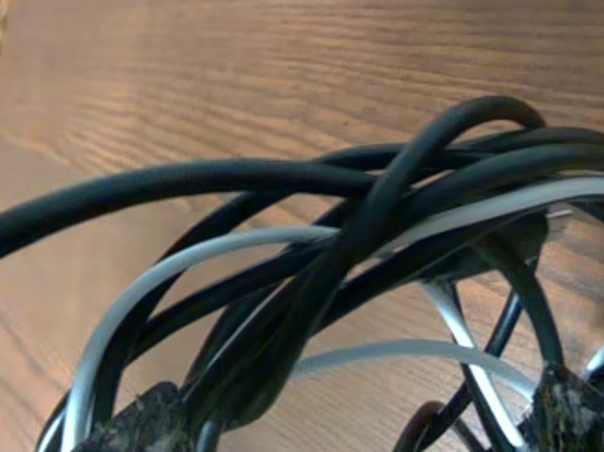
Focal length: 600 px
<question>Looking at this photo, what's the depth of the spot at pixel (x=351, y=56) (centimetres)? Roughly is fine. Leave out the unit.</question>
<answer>31</answer>
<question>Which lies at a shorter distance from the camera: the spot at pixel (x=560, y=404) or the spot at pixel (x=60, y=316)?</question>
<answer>spot at pixel (x=560, y=404)</answer>
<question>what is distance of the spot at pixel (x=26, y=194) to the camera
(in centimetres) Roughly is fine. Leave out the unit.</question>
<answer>65</answer>
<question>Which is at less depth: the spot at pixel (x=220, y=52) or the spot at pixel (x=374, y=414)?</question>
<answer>spot at pixel (x=374, y=414)</answer>
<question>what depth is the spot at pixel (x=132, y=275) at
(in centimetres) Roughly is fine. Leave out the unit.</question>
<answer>46</answer>
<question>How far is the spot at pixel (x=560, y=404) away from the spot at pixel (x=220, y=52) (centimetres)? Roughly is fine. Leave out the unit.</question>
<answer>36</answer>
